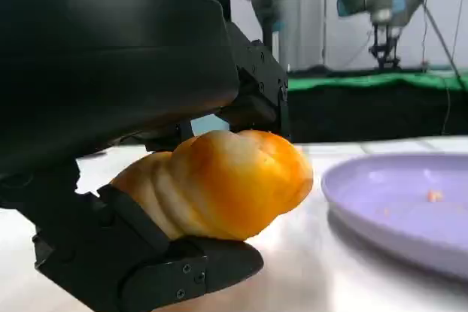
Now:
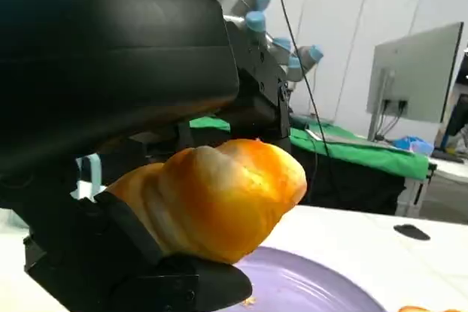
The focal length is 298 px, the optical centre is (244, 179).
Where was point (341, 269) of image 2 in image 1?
out of view
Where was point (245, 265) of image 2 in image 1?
[415, 173]
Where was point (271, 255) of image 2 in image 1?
[444, 160]
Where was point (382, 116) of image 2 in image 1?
out of view
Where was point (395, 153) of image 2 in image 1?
out of view
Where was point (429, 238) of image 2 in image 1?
out of view
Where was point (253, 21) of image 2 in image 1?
out of view
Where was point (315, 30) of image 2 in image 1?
out of view
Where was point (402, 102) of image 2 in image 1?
out of view
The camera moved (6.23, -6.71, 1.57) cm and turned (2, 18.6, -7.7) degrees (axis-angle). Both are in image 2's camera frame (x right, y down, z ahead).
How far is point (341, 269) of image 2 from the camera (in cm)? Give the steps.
Match in image 1: out of view, so can't triangulate
Depth by eye ≈ 35.0 cm
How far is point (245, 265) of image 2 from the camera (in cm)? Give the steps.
Match in image 1: (415, 173)
Lens distortion: small
With the camera's turn undone = (415, 173) rotated by (-2, -18.6, 7.7) degrees = (302, 198)
Shift in y = 198 − 265 = -67 px
Pixels from centre = 198 − 179 = 19 px
Depth = (focal length × move down − pixels from centre × move ahead) / shift = (298 × (-6.71) − 19 × 1.57) / (-67) = (-1999.58 − 29.83) / (-67) = -2029.41 / (-67) = 30.3 cm
